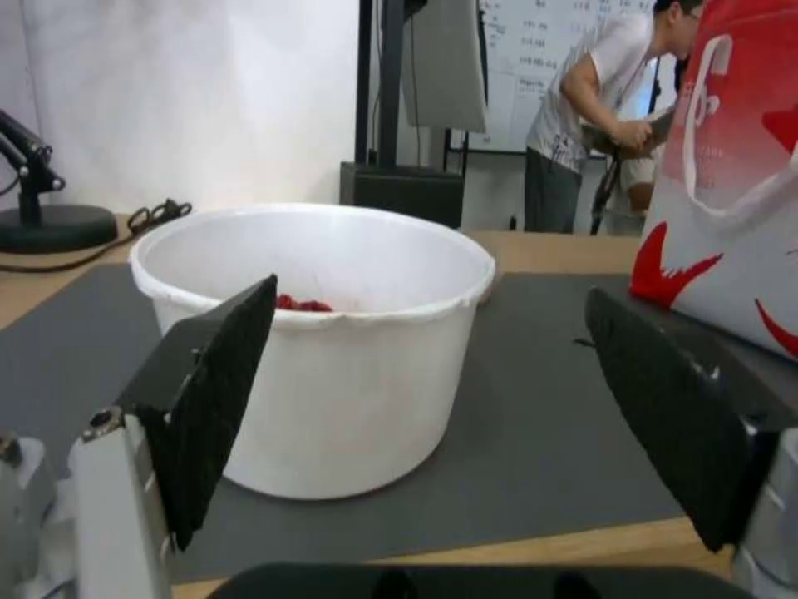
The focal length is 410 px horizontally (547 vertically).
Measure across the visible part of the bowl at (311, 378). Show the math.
Actual span ≈ 21.4 cm
Opposite edges: (311, 204), (311, 500)
Apparent span = 500 - 204 = 296 px
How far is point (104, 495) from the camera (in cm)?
6.2
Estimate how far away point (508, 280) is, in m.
0.582
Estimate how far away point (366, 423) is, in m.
0.205
